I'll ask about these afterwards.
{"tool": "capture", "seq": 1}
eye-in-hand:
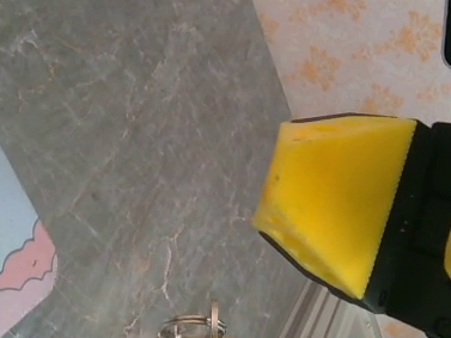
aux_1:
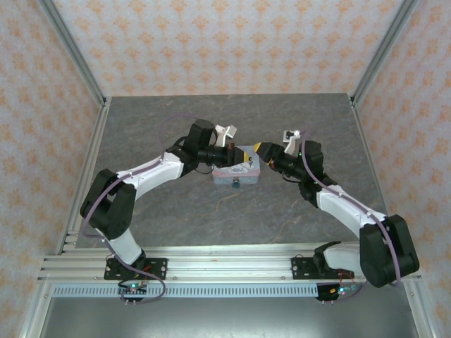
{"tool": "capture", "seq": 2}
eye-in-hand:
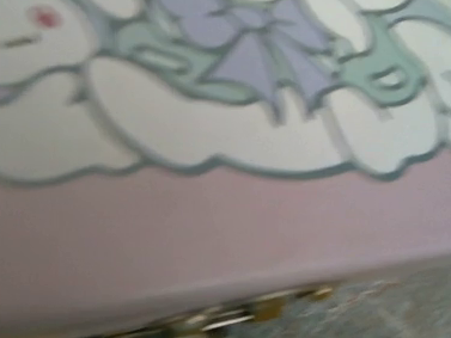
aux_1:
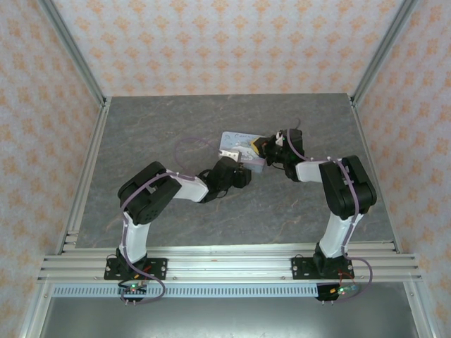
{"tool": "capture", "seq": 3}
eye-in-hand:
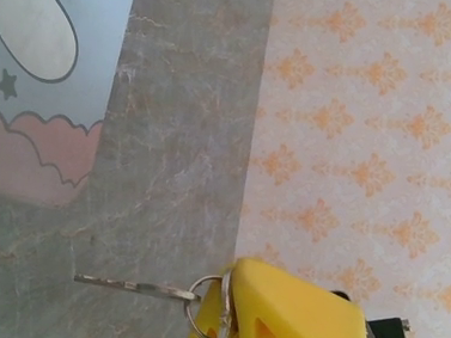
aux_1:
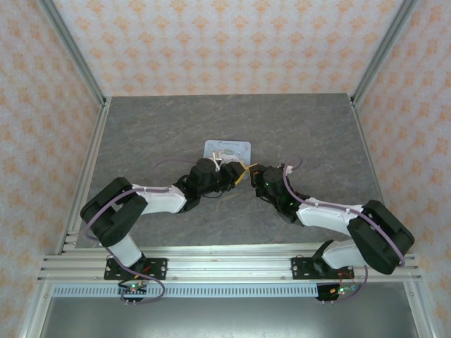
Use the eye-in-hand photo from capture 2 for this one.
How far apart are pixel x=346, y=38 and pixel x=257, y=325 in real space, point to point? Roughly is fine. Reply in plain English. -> That's roughly 8 centimeters.
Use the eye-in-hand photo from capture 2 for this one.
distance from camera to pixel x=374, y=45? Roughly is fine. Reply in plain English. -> 6 centimeters.
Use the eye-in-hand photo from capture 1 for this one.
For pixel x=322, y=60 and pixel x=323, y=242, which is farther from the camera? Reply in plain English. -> Looks like pixel x=322, y=60.
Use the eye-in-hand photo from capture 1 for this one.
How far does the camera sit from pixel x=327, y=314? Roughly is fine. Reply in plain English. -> That's 57 centimeters.
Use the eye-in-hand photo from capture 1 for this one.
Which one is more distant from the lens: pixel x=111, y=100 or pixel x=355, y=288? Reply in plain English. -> That's pixel x=111, y=100.
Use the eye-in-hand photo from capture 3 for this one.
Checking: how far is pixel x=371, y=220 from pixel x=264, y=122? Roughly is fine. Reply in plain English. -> ~20 centimeters
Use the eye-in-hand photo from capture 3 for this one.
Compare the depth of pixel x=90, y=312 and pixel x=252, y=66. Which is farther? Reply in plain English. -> That's pixel x=252, y=66.
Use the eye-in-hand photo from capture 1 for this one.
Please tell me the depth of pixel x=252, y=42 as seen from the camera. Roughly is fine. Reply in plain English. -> Maybe 55 centimeters.
